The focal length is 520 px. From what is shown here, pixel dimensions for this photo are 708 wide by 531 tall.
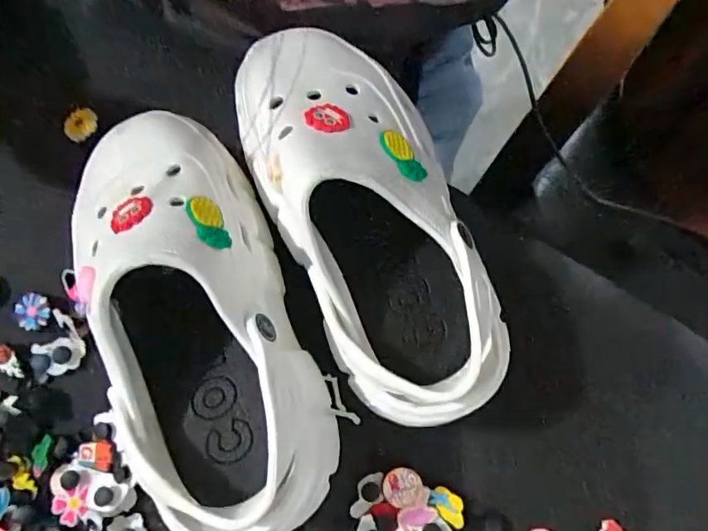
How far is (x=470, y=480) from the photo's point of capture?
32.9cm

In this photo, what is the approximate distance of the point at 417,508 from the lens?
32.2 centimetres

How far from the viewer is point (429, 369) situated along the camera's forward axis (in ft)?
0.938

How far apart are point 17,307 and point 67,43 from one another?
0.201 m

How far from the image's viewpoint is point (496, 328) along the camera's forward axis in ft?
0.910

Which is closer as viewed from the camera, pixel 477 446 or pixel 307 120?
pixel 307 120

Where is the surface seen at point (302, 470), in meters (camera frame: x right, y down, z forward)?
(-0.025, 0.099, 0.249)

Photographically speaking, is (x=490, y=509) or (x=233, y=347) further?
(x=490, y=509)

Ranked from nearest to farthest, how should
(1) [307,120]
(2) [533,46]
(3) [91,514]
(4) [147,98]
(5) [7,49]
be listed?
(1) [307,120]
(3) [91,514]
(5) [7,49]
(4) [147,98]
(2) [533,46]

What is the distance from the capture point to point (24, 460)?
33.1 cm

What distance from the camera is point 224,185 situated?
0.300 metres

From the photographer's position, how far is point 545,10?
1.221 metres

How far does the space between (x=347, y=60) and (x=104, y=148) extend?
152mm

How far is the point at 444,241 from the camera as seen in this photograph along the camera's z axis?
0.278 metres

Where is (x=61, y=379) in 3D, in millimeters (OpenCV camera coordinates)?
(-194, 76, 343)

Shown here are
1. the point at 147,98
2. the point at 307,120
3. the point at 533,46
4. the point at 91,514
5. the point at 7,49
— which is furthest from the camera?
the point at 533,46

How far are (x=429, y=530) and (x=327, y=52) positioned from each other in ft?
0.976

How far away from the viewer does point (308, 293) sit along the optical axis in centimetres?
33.3

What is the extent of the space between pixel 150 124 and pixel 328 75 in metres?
0.107

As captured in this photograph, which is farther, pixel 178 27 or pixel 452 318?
pixel 178 27

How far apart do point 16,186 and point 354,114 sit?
10.43 inches

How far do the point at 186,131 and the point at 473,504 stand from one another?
0.944ft

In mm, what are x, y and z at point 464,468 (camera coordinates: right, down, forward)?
(71, 130, 330)
